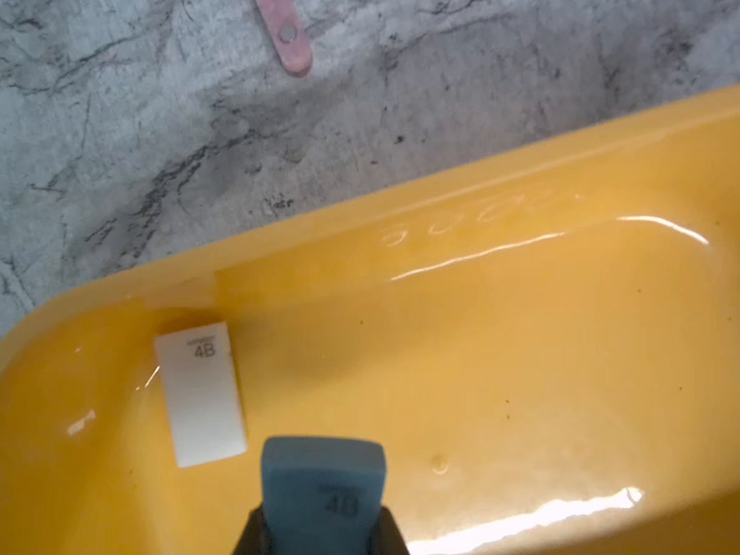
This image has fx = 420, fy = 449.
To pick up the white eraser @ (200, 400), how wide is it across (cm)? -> 2.5 centimeters
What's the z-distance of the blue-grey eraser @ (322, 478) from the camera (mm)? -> 77 millimeters
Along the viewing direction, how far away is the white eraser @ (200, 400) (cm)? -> 14.5 centimeters
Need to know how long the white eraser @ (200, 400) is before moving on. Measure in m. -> 0.044 meters
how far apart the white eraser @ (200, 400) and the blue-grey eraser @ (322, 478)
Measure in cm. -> 7.9 centimeters
